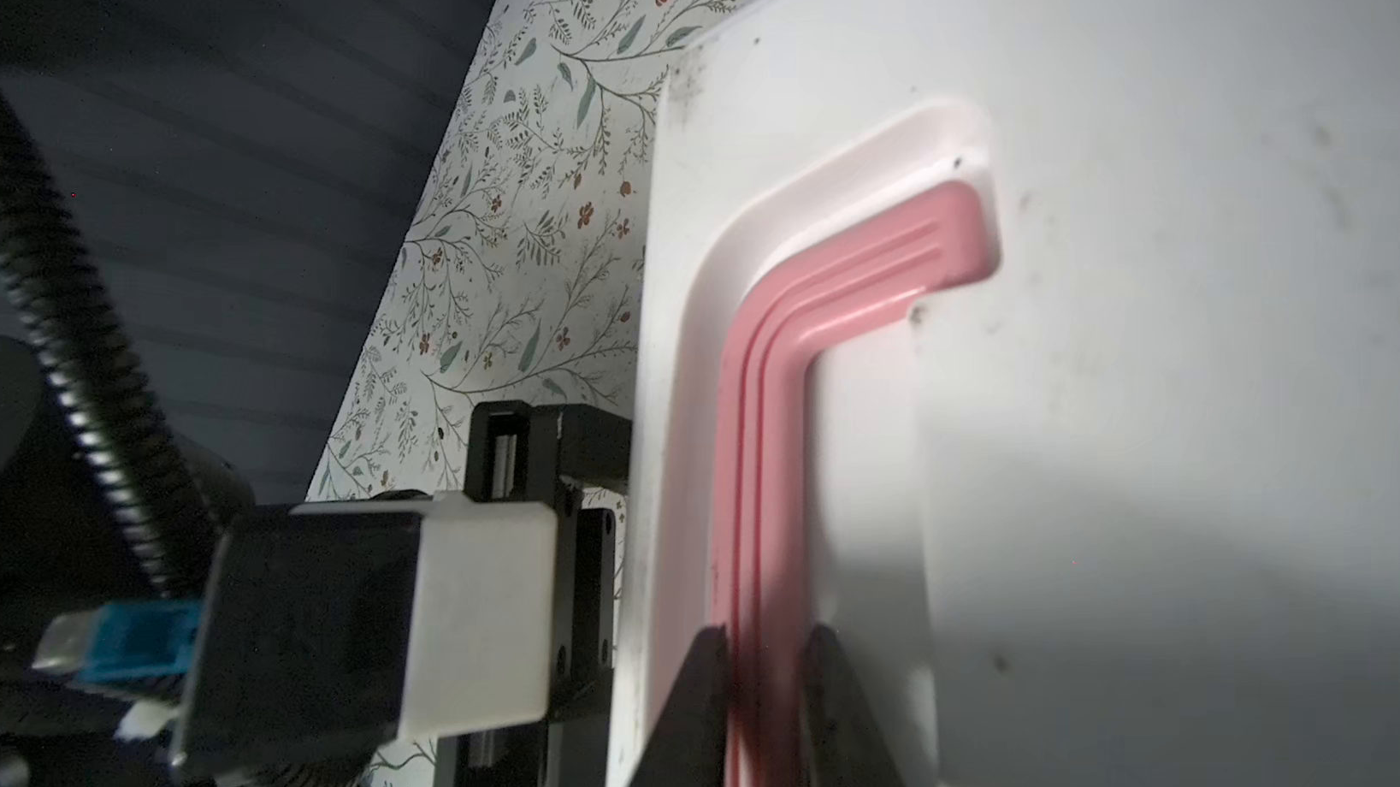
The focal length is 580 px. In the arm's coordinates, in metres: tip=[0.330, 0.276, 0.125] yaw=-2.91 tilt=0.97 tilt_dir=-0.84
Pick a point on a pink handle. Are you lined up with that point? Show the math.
Pink handle: at (767, 383)
Going straight down, the gripper lands at: (760, 660)
Error right in the picture ≈ 0.002 m
Error up in the picture ≈ 0.044 m
Picture right, in the arm's axes = (cos(yaw), sin(yaw)) = (cos(-2.91), sin(-2.91)) = (-0.973, -0.230)
Picture up, in the arm's axes = (-sin(yaw), cos(yaw)) = (0.230, -0.973)
Move = error right × picture right + error up × picture up = 0.002 × (-0.973, -0.230) + 0.044 × (0.230, -0.973) = (0.008, -0.043) m
New position = tip + move = (0.330, 0.276) + (0.008, -0.043) = (0.338, 0.233) m
Distance to move = √(0.008² + (-0.043)²) = 0.044 m
Lined up (within 0.02 m)? 0.044 ≥ 0.02, so no
